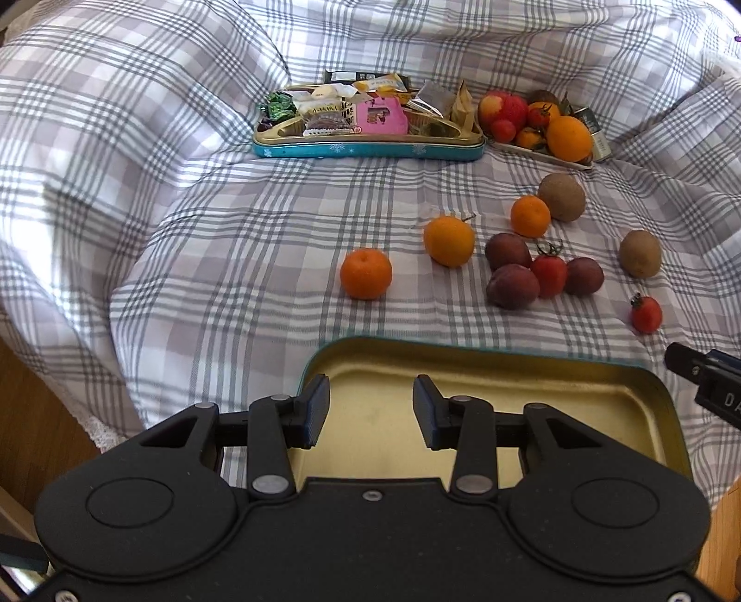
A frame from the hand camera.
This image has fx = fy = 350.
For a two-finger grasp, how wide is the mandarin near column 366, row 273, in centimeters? 3.9 cm
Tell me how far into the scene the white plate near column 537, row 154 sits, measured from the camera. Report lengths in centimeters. 41.9 cm
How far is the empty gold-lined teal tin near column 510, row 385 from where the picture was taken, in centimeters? 24.4 cm
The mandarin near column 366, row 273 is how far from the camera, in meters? 0.252 m
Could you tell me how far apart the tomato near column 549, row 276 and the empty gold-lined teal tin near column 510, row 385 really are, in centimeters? 9.7 cm
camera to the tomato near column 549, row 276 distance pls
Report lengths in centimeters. 26.3 cm
